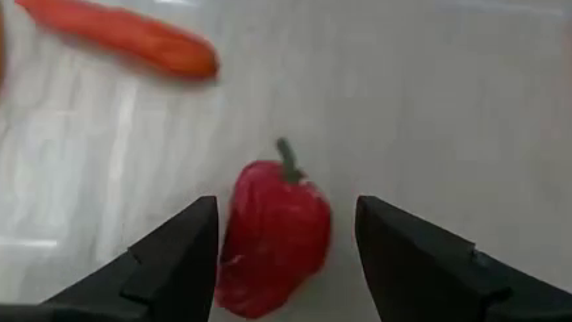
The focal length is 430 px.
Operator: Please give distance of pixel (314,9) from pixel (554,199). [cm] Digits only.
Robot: 9.5
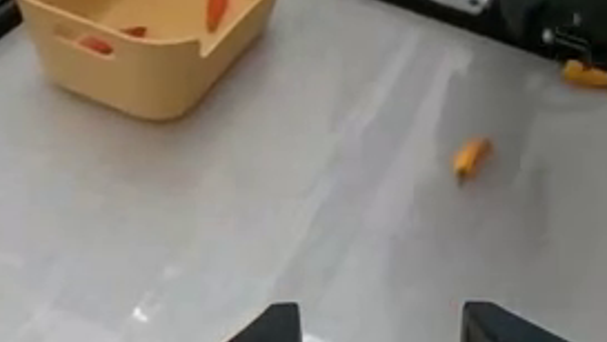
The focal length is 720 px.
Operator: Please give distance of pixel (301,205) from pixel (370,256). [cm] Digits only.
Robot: 5.9
